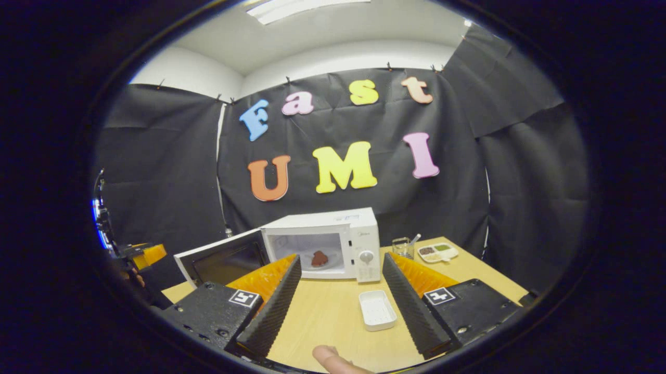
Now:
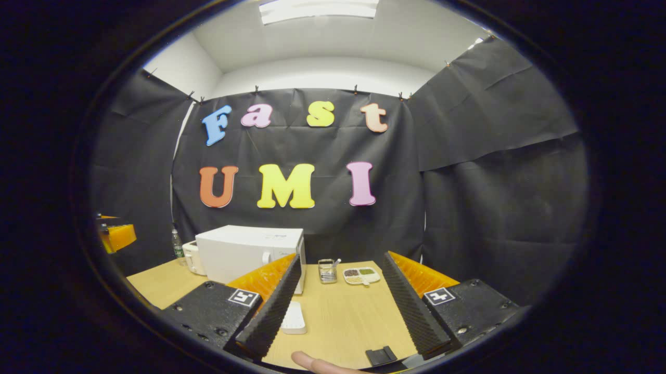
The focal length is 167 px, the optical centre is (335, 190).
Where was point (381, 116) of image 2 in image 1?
[423, 88]
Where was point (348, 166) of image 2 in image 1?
[405, 138]
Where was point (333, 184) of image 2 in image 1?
[393, 158]
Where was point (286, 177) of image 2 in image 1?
[343, 158]
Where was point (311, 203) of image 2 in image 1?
[373, 181]
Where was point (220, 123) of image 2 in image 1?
[260, 117]
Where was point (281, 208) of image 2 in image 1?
[343, 190]
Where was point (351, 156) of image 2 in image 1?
[405, 128]
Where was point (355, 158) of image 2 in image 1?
[409, 130]
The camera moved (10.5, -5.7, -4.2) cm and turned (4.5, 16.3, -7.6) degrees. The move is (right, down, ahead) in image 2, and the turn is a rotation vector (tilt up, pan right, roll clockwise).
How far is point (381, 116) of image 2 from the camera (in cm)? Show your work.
Match in image 1: (423, 88)
Lens distortion: too large to triangulate
Depth by eye ~ 113.8 cm
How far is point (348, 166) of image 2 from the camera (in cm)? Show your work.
Match in image 1: (405, 138)
Lens distortion: too large to triangulate
Depth by eye ~ 105.7 cm
